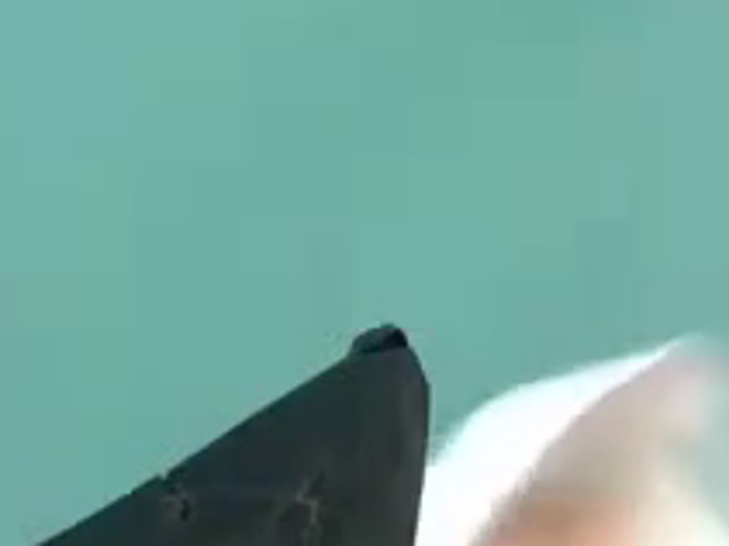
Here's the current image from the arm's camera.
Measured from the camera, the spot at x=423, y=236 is 0.41 m away.
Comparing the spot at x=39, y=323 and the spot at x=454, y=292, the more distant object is the spot at x=454, y=292.
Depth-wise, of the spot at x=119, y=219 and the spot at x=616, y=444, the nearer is the spot at x=119, y=219.
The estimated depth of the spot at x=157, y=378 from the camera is 0.34 m.
